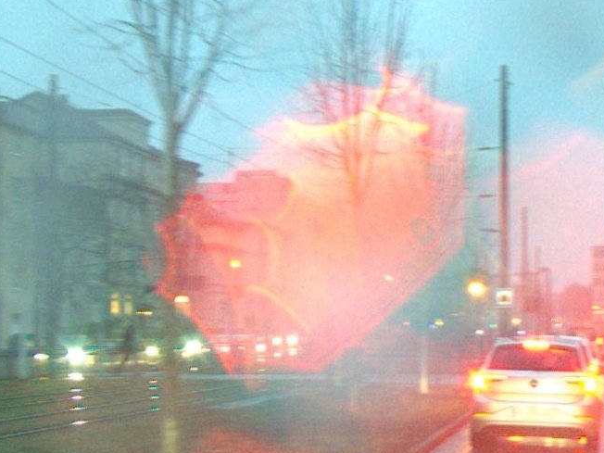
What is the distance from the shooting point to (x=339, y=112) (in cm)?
2279

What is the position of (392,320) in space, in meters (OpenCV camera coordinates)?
(2.93, 2.90, 48.52)

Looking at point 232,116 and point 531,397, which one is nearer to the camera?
point 232,116

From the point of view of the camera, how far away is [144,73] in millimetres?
13534

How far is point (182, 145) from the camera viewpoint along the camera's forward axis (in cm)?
1304

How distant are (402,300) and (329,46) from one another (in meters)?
26.8

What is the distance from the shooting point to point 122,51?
44.5ft

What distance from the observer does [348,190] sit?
22.3 meters

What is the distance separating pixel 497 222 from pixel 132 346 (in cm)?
1309

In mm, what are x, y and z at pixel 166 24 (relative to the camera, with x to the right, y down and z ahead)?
(-1175, -1668, 13297)

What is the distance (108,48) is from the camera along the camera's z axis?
1338 centimetres

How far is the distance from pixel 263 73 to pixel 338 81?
1023 cm

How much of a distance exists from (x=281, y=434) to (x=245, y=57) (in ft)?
28.9

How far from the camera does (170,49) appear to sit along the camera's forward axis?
42.6ft

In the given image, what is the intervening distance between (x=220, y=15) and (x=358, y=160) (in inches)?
399

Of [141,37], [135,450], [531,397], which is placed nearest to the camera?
[141,37]

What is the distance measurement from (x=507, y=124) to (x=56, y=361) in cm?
1721

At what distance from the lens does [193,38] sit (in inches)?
506

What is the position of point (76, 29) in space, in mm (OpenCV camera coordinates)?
(-1896, -1585, 12990)

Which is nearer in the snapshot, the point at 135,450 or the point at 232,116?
the point at 232,116

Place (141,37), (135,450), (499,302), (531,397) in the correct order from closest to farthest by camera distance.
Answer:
(141,37)
(135,450)
(531,397)
(499,302)

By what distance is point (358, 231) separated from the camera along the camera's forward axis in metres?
22.8

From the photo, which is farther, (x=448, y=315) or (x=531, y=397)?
(x=448, y=315)
